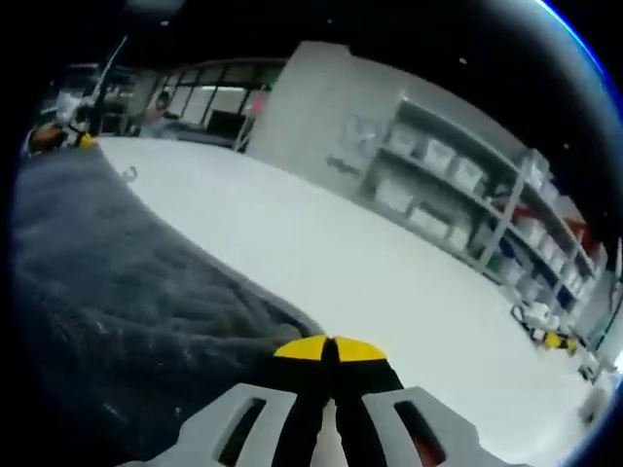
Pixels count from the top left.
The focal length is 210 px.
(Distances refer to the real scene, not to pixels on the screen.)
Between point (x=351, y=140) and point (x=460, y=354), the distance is 2.58 metres.
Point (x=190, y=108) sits 3.06 metres from the camera.
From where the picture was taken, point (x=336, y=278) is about 0.21 metres away.
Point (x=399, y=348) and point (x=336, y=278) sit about 0.10 metres from each other.
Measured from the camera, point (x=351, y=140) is 2.34 metres away.
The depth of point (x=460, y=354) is 0.16 metres.
